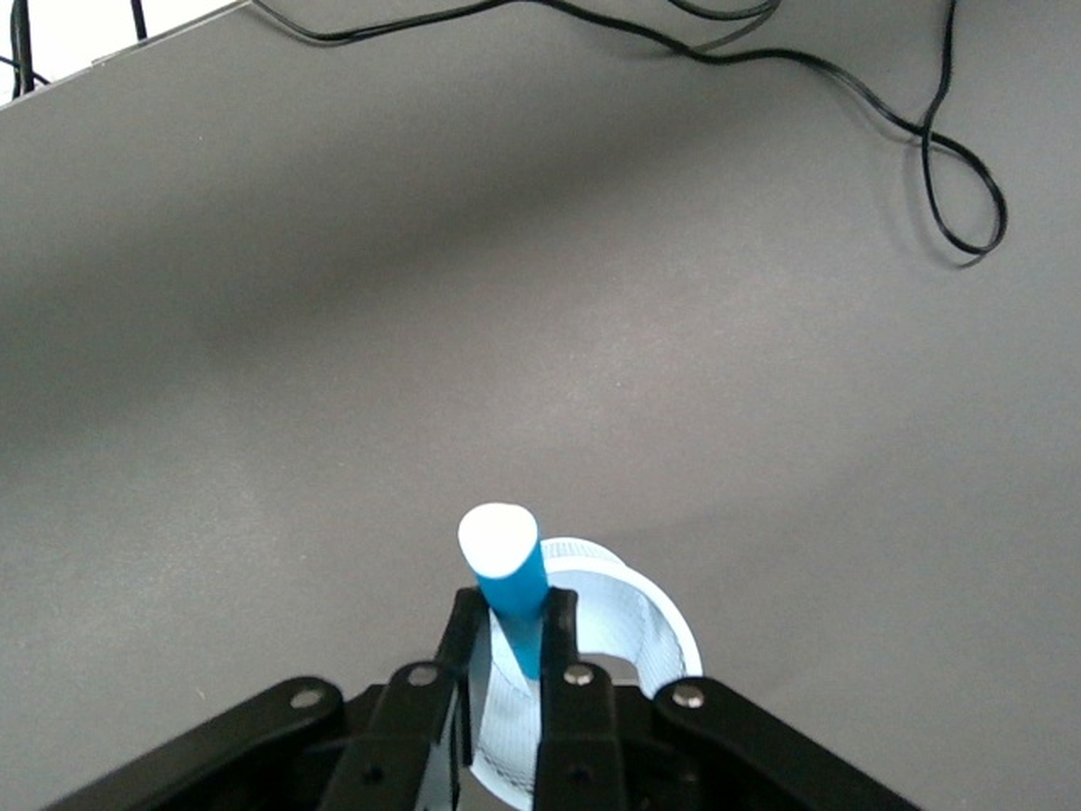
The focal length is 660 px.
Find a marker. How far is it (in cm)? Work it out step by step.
Location: (497, 533)
Edge pixels: (488, 601), (546, 574)
Size in pixels = √((546 - 488)² + (601 - 574)²) = 64 px
Actual size ≈ 1.4 cm
Depth = focal length · actual size / size in pixels = 660 · 1.4 / 64 = 14.4 cm
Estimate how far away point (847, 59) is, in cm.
35.8
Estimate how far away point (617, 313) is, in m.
0.342
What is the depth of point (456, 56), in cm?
36.2
